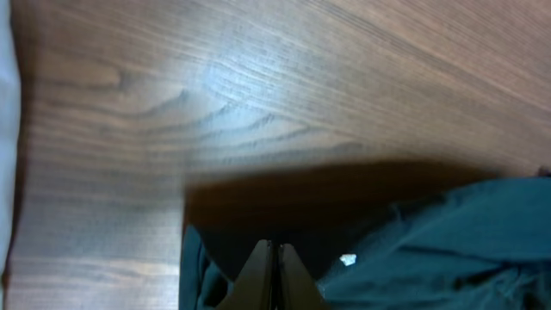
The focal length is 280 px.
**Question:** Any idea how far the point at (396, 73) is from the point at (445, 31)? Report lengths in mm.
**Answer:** 62

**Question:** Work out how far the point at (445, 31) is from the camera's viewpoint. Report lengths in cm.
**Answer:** 24.3

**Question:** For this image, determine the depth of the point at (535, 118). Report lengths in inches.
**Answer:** 12.7

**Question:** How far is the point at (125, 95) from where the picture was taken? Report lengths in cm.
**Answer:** 16.7

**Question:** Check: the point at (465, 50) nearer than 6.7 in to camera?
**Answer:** no

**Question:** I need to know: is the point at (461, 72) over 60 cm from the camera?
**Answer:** no

